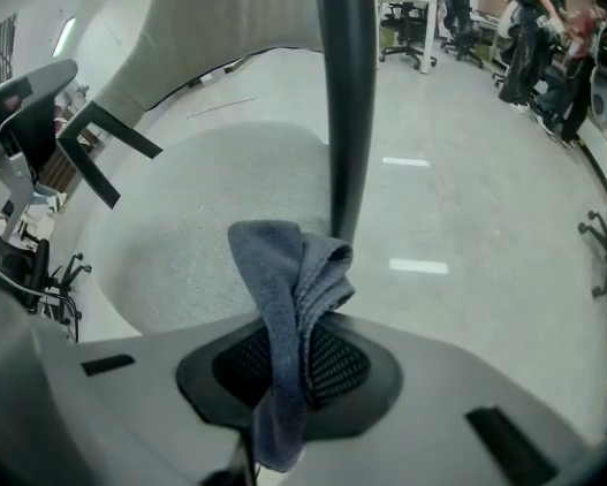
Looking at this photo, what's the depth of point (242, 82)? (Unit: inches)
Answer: 58.5 inches.
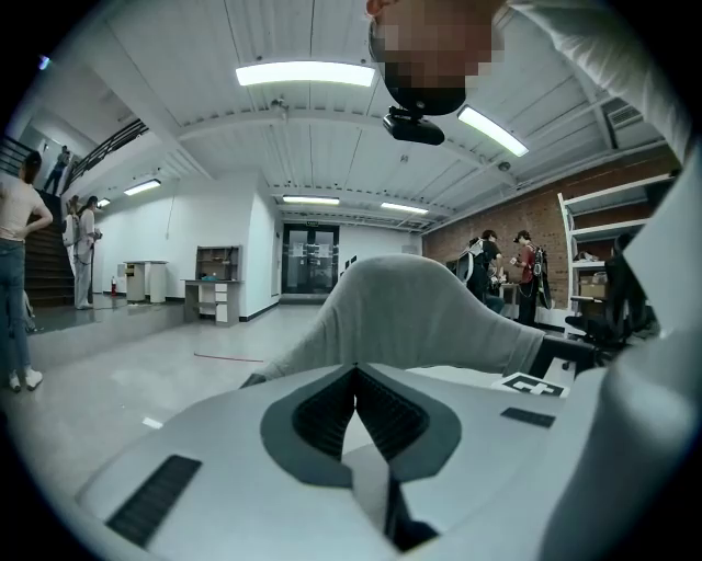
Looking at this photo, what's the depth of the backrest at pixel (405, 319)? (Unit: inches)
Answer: 13.6 inches.
